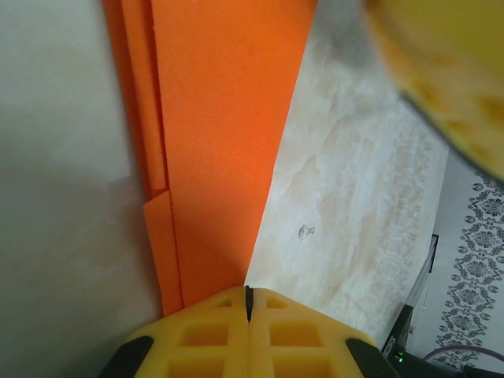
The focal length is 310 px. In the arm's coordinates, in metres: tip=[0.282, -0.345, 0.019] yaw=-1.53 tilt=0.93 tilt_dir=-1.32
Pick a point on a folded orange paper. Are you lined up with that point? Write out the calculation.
Folded orange paper: at (220, 142)
Going straight down, the gripper lands at: (235, 297)
Offset right in the image ≈ -0.010 m
Offset up in the image ≈ 0.049 m
Image right, in the arm's axes = (cos(yaw), sin(yaw)) = (cos(-1.53), sin(-1.53)) = (0.041, -0.999)
Image up, in the arm's axes = (-sin(yaw), cos(yaw)) = (0.999, 0.041)
Move = offset right × image right + offset up × image up = -0.010 × (0.041, -0.999) + 0.049 × (0.999, 0.041) = (0.049, 0.012) m
Target = tip + move = (0.282, -0.345) + (0.049, 0.012) = (0.331, -0.333) m
Distance to move = √(0.049² + 0.012²) = 0.050 m
Lined up (within 0.02 m)? 0.050 ≥ 0.02, so no
